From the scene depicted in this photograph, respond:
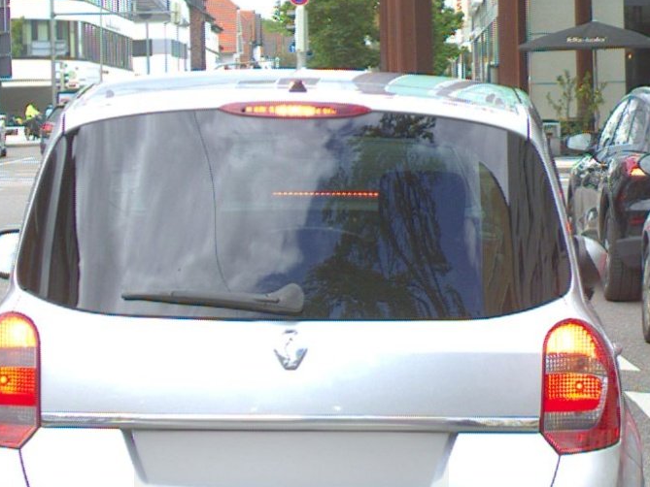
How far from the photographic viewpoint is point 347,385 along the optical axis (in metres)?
7.49

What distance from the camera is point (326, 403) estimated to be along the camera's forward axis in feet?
25.0

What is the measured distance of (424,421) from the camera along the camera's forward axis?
24.6 feet

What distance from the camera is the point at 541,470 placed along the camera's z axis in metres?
7.54

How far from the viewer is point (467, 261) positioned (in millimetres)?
7608

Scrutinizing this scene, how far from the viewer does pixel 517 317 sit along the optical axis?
7521mm

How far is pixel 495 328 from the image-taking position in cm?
752
